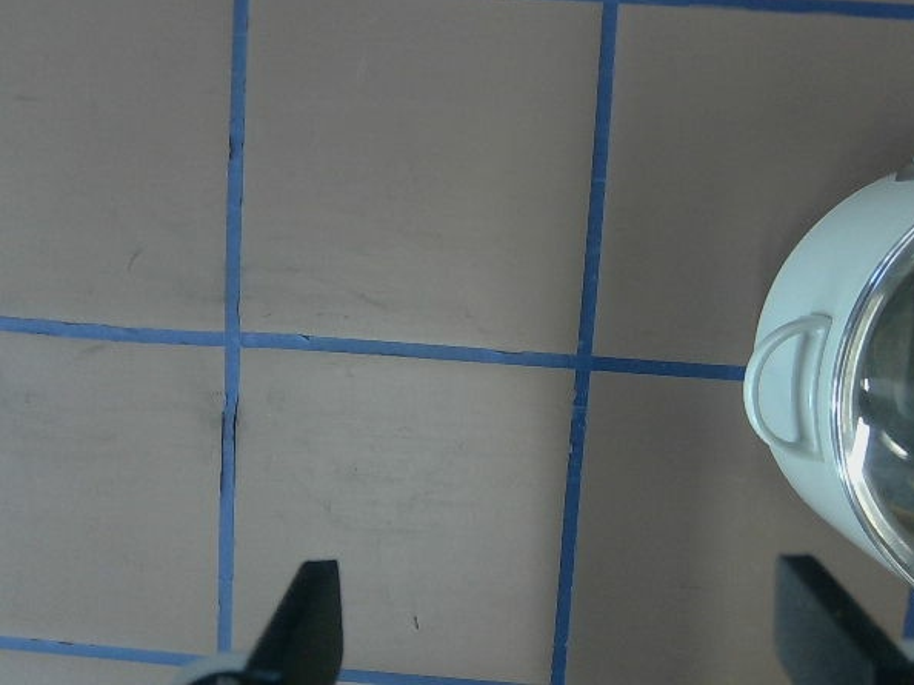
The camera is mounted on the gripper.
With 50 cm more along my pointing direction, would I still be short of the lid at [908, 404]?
no
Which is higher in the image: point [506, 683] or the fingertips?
In the image, the fingertips appear higher than point [506, 683].
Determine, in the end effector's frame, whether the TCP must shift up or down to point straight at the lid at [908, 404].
You'd move down.
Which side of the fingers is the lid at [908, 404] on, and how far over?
Something like 244 mm to the right.
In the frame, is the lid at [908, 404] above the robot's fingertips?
Yes.
